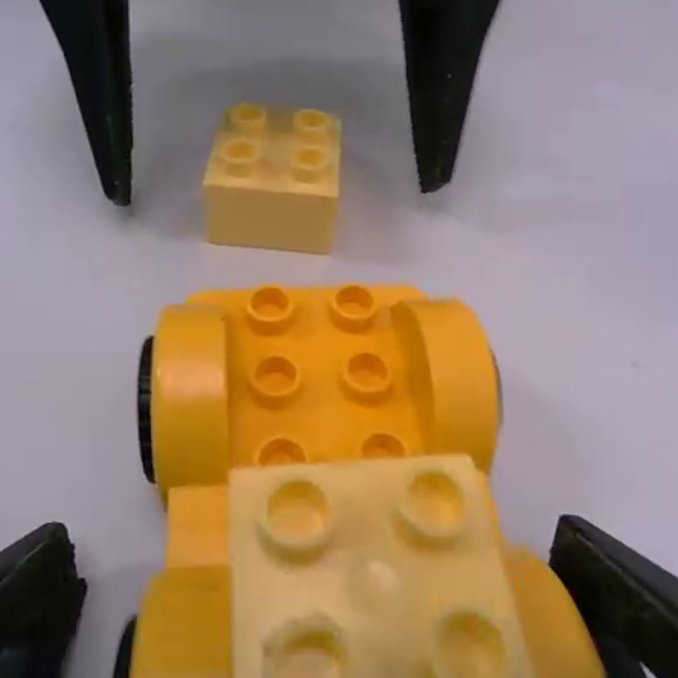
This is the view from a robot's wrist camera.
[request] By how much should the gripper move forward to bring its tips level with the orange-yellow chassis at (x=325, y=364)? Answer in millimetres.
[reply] The orange-yellow chassis at (x=325, y=364): 26 mm.
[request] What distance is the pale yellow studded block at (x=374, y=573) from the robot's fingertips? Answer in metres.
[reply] Something like 0.030 m.
